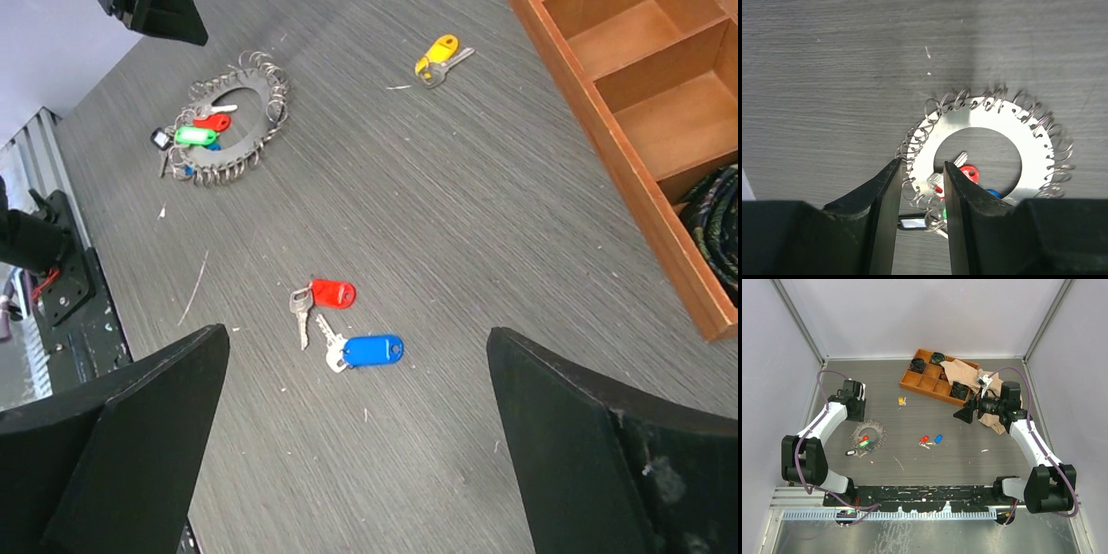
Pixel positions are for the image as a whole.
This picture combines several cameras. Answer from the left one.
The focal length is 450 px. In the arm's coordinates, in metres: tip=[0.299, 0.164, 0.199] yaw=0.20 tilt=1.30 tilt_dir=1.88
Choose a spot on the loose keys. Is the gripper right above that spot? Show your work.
Loose keys: pixel (329, 294)
Where the gripper would land: (461, 407)
Gap right in the picture ≈ -0.101 m
Gap up in the picture ≈ 0.096 m
Picture right, in the arm's axes = (cos(yaw), sin(yaw)) = (cos(0.20), sin(0.20)) = (0.980, 0.199)
Picture up, in the arm's axes = (-sin(yaw), cos(yaw)) = (-0.199, 0.980)
Move = gap right × picture right + gap up × picture up = -0.101 × (0.980, 0.199) + 0.096 × (-0.199, 0.980) = (-0.118, 0.074) m
Target = tip + move = (0.299, 0.164) + (-0.118, 0.074) = (0.181, 0.238) m
Distance to move = √((-0.118)² + 0.074²) = 0.139 m
Lined up (within 0.02 m)? 0.139 ≥ 0.02, so no
